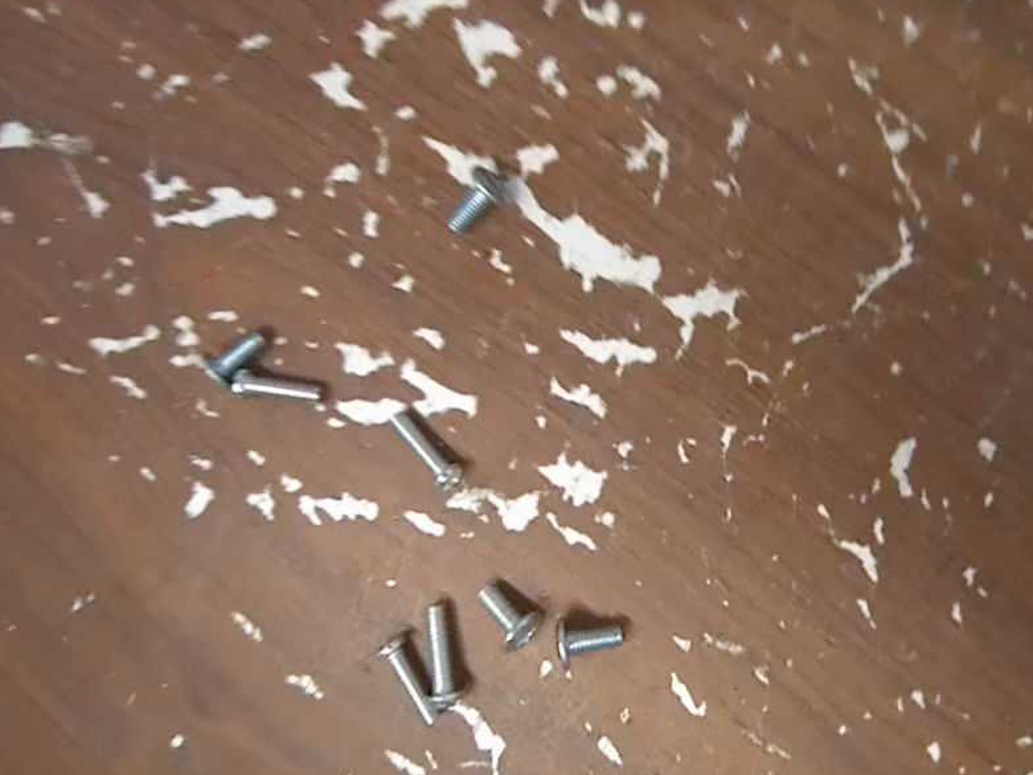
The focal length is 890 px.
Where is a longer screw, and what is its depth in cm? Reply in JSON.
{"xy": [419, 437], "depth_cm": 22.6}
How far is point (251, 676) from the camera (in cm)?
23.8
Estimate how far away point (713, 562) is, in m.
0.22
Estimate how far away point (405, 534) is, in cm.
23.0
